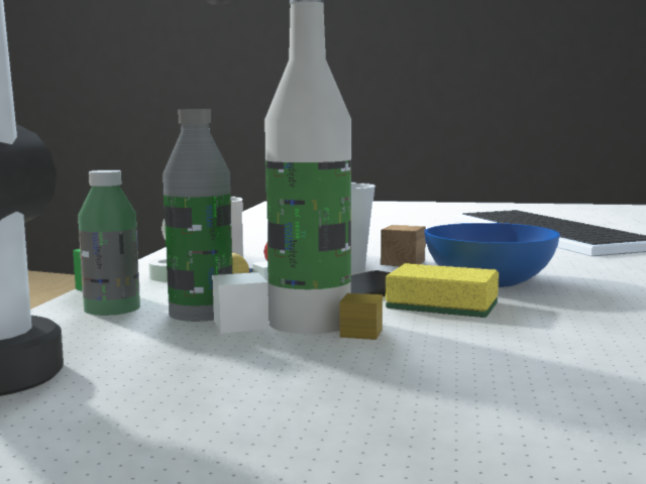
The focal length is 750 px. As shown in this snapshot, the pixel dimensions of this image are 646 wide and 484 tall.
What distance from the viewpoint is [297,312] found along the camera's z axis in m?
0.66

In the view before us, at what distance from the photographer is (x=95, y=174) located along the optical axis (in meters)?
0.71

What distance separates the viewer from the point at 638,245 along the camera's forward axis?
3.369ft

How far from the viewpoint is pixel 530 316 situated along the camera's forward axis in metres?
0.71

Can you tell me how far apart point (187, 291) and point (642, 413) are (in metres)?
0.40

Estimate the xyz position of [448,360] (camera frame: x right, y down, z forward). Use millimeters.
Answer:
(98, 92, 586)

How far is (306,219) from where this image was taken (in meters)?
0.64

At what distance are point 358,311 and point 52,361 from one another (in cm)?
24.8

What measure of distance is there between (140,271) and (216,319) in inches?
10.82

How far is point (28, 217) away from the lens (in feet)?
1.82

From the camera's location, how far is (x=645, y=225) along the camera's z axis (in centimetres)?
128.0

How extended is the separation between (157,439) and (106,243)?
1.014 ft

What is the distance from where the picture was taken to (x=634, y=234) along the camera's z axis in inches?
42.59

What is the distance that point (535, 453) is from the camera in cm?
42.6

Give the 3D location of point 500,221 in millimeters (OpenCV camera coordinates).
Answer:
(286, -33, 1219)

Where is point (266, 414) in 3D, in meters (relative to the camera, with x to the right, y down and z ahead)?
(-0.036, 0.111, 0.481)

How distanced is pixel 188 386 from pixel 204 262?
181mm
